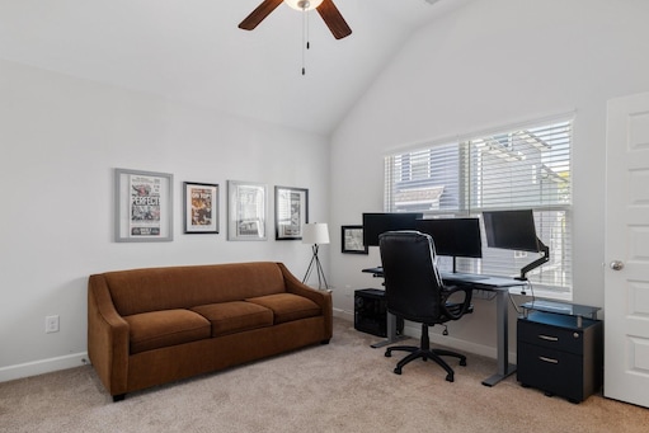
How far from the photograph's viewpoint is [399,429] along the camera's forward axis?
7.54 feet

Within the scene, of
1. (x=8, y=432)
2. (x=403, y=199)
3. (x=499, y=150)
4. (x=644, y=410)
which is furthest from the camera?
(x=403, y=199)

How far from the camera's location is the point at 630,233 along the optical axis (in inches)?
108

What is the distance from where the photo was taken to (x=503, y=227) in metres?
3.27

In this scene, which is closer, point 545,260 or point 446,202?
point 545,260

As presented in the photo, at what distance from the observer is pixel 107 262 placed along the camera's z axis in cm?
338

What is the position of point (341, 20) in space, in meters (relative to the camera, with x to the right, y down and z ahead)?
(0.10, -1.30, 2.60)

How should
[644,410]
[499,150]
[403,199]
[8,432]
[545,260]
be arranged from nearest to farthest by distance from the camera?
[8,432] → [644,410] → [545,260] → [499,150] → [403,199]

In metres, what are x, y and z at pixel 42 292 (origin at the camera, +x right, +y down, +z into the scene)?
(-2.35, 0.64, 3.03)

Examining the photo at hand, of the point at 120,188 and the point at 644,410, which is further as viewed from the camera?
the point at 120,188

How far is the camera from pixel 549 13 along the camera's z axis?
3.37m

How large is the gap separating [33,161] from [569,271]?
4.50 meters

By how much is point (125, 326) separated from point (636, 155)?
3.73m

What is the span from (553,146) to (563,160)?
0.15 metres

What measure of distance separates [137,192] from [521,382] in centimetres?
367

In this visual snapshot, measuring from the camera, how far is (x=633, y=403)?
2.69 metres

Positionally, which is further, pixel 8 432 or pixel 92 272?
pixel 92 272

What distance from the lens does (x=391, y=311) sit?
3.40 m

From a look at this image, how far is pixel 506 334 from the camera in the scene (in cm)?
321

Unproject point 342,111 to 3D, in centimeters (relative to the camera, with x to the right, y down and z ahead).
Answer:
(22, -137, 507)

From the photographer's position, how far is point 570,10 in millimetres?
3255

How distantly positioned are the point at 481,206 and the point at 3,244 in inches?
166

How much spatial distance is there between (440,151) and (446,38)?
1.14m
